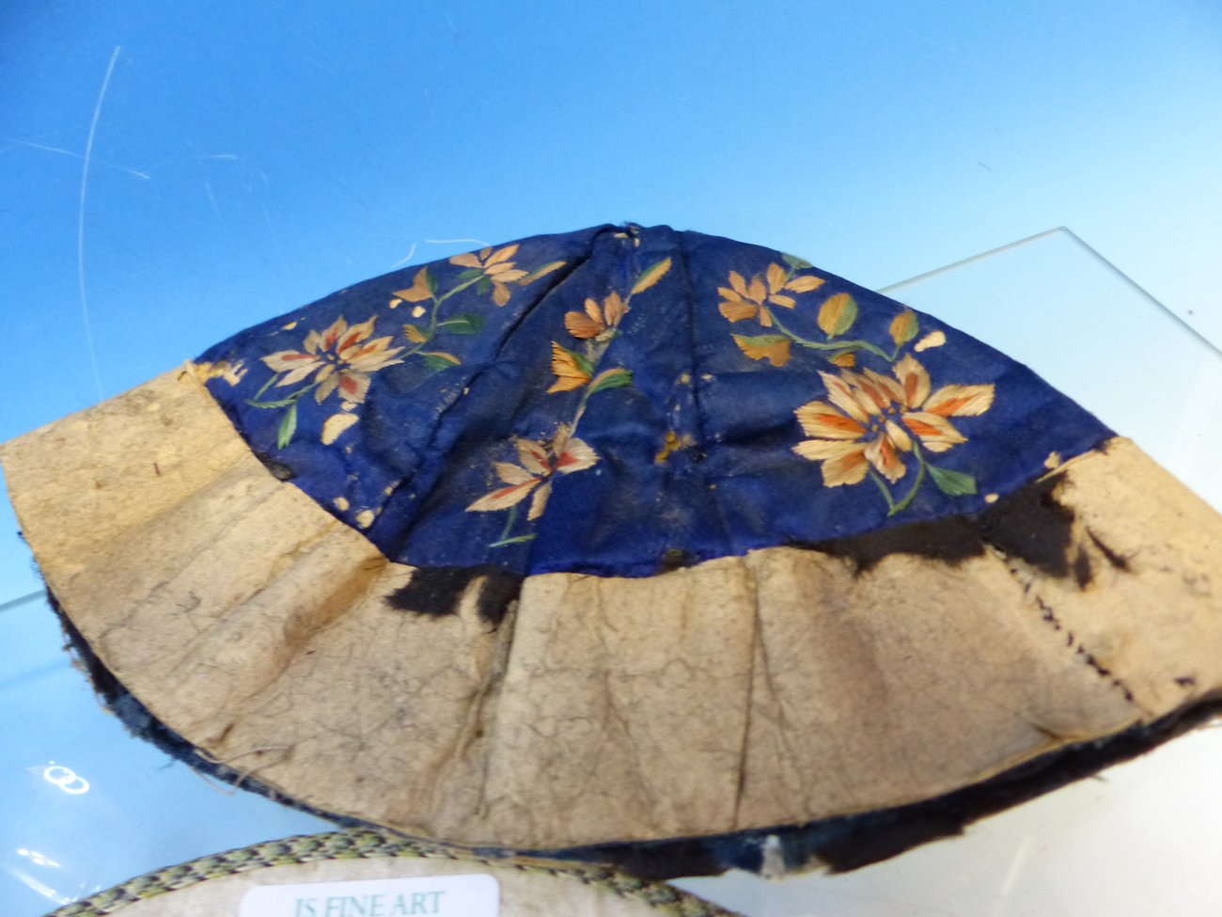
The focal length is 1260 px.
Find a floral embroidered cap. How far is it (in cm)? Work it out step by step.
Pixel: (630, 403)
Edges: (208, 386), (1106, 428)
Size in the image = sqrt((1106 - 208)^2 + (428 - 386)^2) = 899 px
Physical size ≈ 20.0 cm
Depth = focal length * physical size / size in the image = 1260 * 20.0 / 899 = 28.0 cm
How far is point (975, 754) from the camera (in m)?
0.226
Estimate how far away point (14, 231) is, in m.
0.378
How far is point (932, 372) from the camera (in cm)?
27.7
